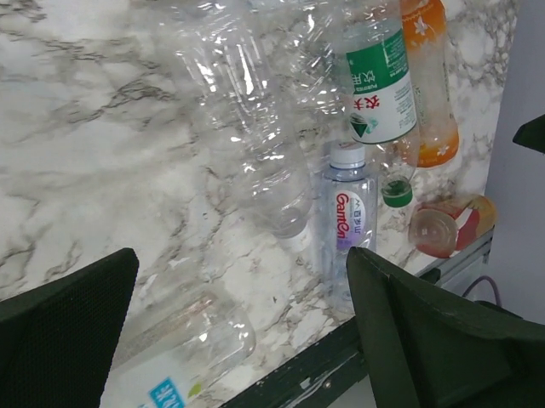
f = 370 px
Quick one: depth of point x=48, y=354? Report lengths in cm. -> Close to 8.4 centimetres.
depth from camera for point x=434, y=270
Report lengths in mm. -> It's roughly 626 millimetres from the lens.
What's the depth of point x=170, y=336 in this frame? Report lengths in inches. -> Approximately 10.0 inches.
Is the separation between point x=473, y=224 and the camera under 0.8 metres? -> yes
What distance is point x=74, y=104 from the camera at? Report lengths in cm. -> Around 21.5 centimetres.
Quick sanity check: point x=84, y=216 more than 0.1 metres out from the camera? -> yes
